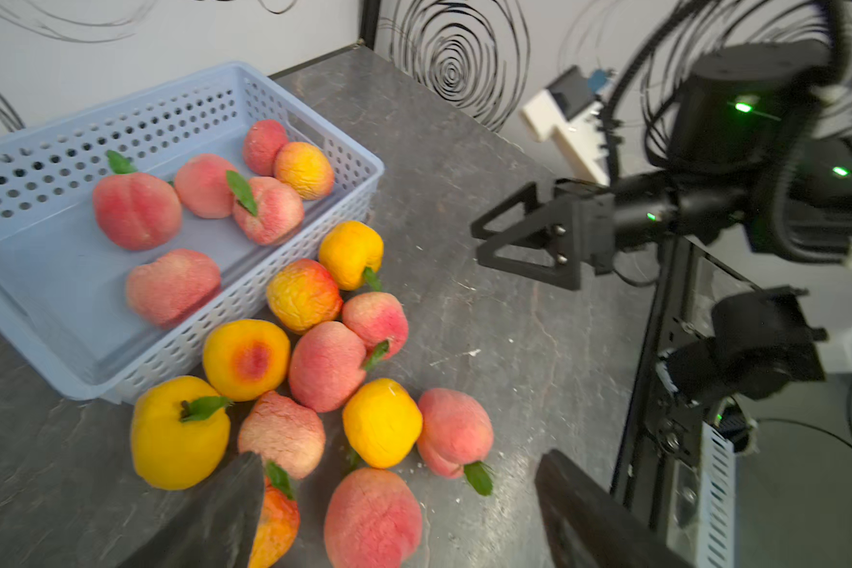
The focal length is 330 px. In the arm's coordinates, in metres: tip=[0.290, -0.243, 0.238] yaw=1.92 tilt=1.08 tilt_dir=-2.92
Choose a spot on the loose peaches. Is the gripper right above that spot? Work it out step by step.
Loose peaches: pixel (327, 367)
Going straight down, the gripper lands at: (343, 494)
Error right in the image ≈ -0.022 m
Error up in the image ≈ 0.083 m
Image right, in the arm's axes = (cos(yaw), sin(yaw)) = (cos(1.92), sin(1.92)) = (-0.342, 0.940)
Image up, in the arm's axes = (-sin(yaw), cos(yaw)) = (-0.940, -0.342)
Move = error right × image right + error up × image up = -0.022 × (-0.342, 0.940) + 0.083 × (-0.940, -0.342) = (-0.070, -0.049) m
New position = tip + move = (0.290, -0.243) + (-0.070, -0.049) = (0.220, -0.292) m
Length of the move = √((-0.070)² + (-0.049)²) = 0.085 m
Lined up (within 0.02 m)? 0.085 ≥ 0.02, so no
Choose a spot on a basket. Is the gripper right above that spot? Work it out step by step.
Basket: pixel (248, 298)
Going straight down, the gripper lands at: (343, 494)
Error right in the image ≈ -0.103 m
Error up in the image ≈ 0.152 m
Image right, in the arm's axes = (cos(yaw), sin(yaw)) = (cos(1.92), sin(1.92)) = (-0.342, 0.940)
Image up, in the arm's axes = (-sin(yaw), cos(yaw)) = (-0.940, -0.342)
Move = error right × image right + error up × image up = -0.103 × (-0.342, 0.940) + 0.152 × (-0.940, -0.342) = (-0.108, -0.149) m
New position = tip + move = (0.290, -0.243) + (-0.108, -0.149) = (0.182, -0.392) m
Length of the move = √((-0.108)² + (-0.149)²) = 0.184 m
Lined up (within 0.02 m)? 0.184 ≥ 0.02, so no
